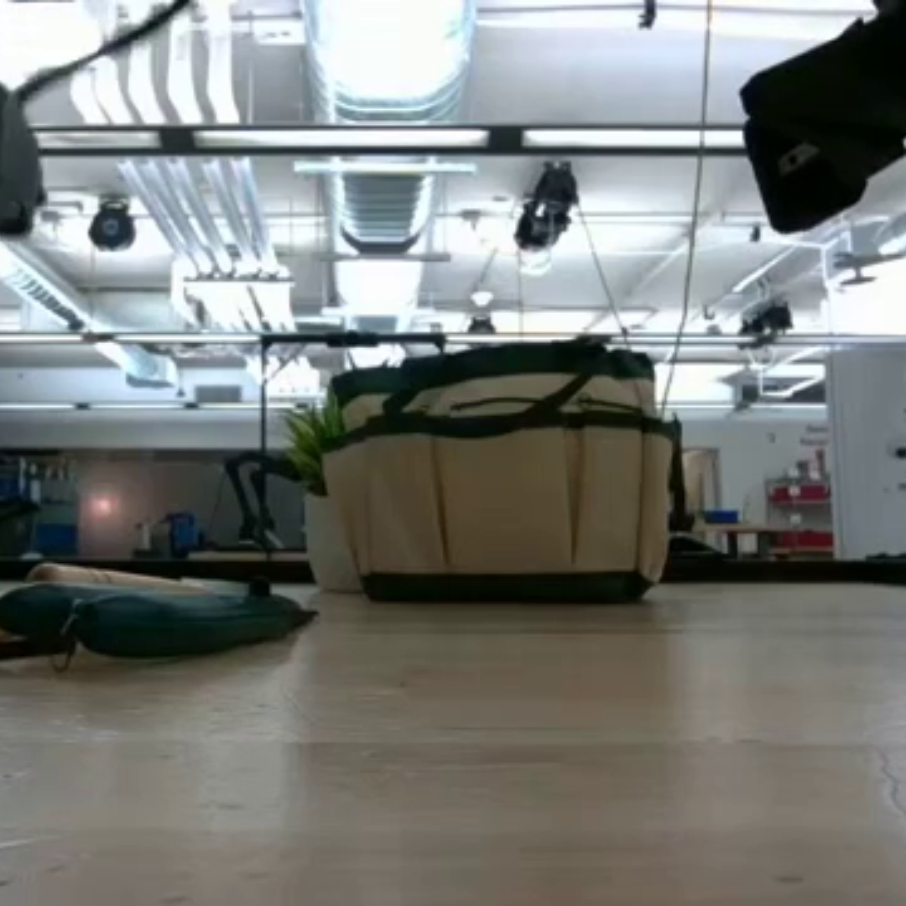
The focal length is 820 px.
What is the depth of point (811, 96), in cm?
29.5
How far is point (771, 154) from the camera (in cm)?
40.6
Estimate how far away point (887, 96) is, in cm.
29.2
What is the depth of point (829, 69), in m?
0.295
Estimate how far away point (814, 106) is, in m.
0.298
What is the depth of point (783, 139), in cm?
40.4
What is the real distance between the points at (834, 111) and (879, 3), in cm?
9.5
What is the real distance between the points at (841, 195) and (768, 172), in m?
0.041
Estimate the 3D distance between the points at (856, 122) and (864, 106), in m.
0.025
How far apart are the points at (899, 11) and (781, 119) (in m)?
0.050
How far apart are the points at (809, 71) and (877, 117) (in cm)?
3.1
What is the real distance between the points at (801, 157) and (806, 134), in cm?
7.9
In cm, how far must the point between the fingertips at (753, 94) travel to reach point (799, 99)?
1.5
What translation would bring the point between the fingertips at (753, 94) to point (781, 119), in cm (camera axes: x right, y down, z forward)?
1.3, 0.7, 0.6
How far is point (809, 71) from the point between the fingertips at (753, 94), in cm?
1.9
